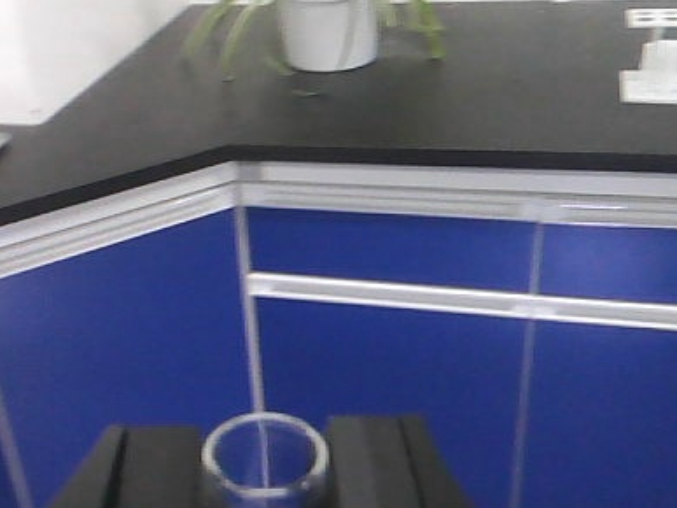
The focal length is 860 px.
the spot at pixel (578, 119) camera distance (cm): 111.3
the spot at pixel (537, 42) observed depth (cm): 140.2
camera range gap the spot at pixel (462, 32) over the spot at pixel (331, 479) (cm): 136.5
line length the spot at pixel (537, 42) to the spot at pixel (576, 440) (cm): 61.3
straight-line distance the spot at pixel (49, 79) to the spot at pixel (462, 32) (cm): 68.5
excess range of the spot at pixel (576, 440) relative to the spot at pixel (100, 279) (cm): 18.2
